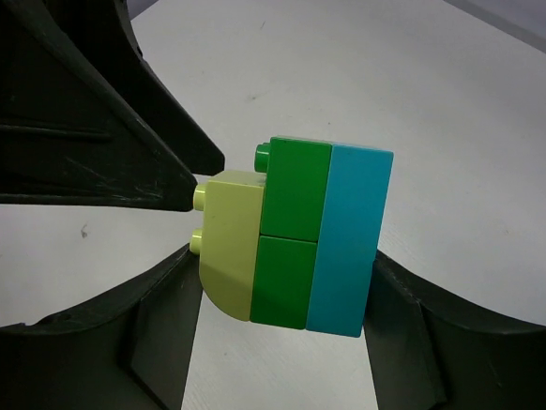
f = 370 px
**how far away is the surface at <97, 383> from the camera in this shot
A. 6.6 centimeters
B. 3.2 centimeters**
A

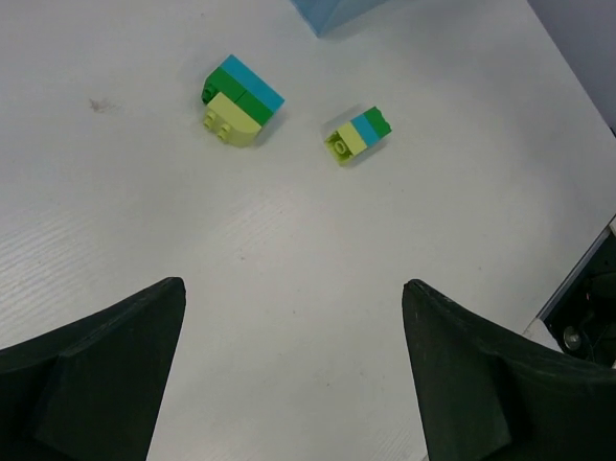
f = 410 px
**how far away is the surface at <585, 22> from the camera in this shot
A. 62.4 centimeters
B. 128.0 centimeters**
A

